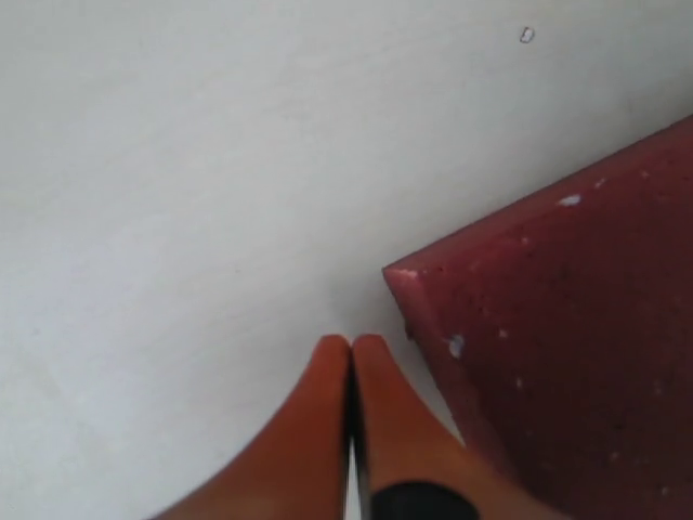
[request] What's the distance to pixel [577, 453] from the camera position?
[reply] approx. 11.2 cm
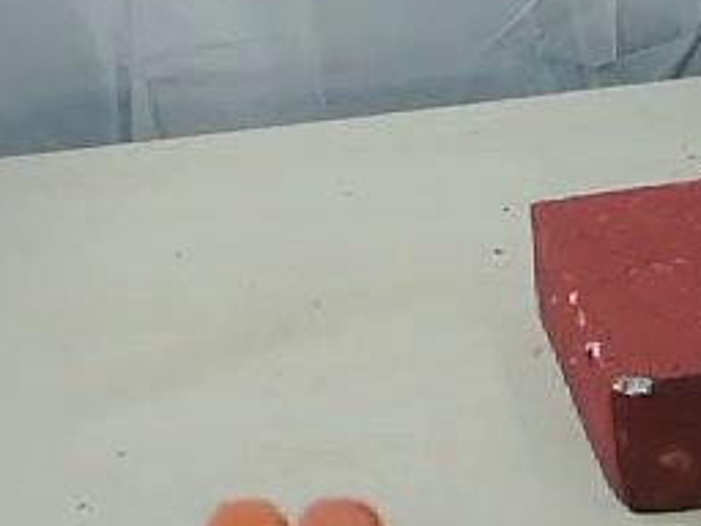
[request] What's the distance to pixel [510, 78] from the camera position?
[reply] approx. 73.3 cm
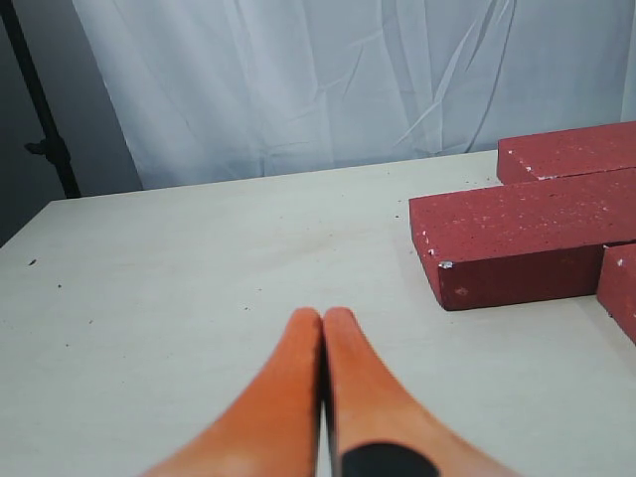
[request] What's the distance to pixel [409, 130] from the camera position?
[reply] approx. 71.2 cm
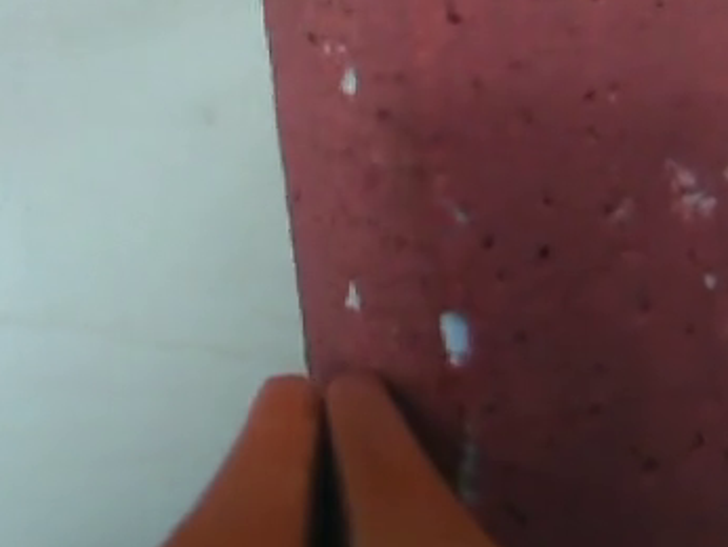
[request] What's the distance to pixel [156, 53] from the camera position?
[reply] approx. 18.6 cm
